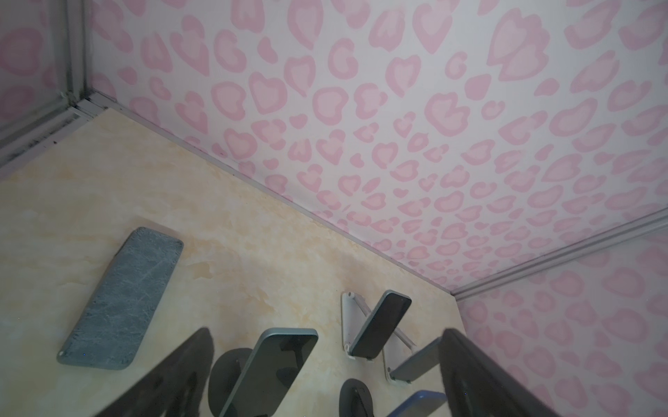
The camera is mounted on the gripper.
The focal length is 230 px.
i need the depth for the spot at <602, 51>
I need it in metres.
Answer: 0.377m
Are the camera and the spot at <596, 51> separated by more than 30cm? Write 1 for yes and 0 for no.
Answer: 1
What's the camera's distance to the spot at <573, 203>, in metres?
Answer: 0.579m
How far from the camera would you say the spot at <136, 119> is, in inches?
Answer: 18.7in
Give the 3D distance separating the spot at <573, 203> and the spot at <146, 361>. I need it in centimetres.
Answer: 90.9cm
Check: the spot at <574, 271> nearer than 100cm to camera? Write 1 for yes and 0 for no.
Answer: 1
